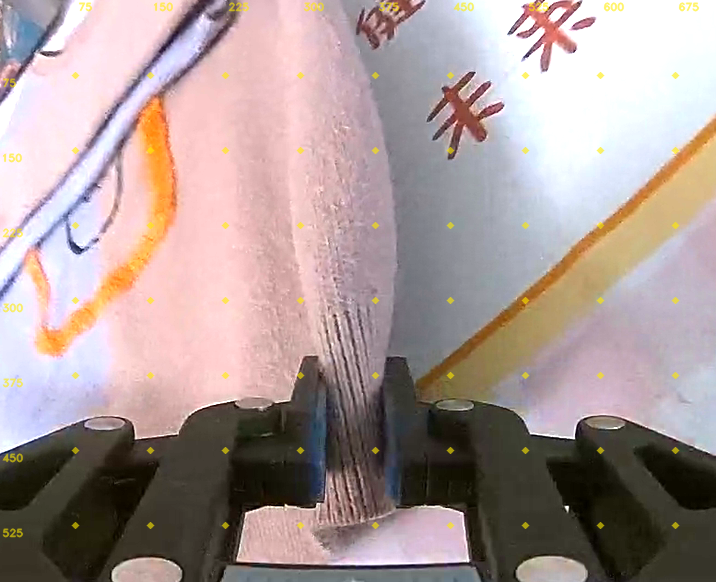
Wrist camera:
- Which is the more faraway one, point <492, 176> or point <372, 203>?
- point <492, 176>
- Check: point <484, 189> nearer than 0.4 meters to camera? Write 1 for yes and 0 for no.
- 1
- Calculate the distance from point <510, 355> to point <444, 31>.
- 0.110 meters
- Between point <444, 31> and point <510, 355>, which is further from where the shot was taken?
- point <444, 31>
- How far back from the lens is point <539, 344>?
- 0.164 meters
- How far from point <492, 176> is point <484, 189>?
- 0.004 meters
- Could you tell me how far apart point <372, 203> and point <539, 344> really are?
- 0.054 meters
